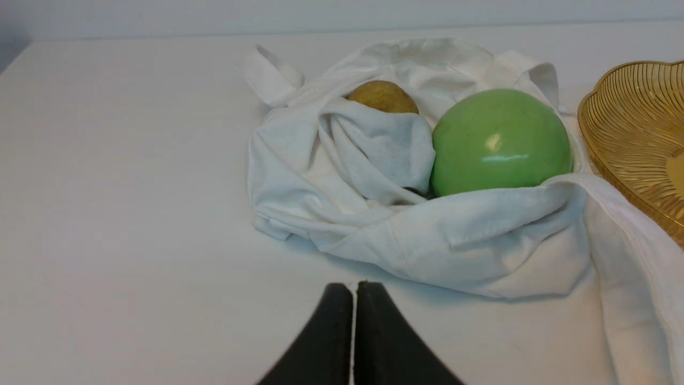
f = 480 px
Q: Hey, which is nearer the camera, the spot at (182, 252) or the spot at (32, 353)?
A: The spot at (32, 353)
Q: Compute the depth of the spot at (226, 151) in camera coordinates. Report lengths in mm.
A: Roughly 379 millimeters
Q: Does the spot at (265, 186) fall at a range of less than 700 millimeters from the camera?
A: Yes
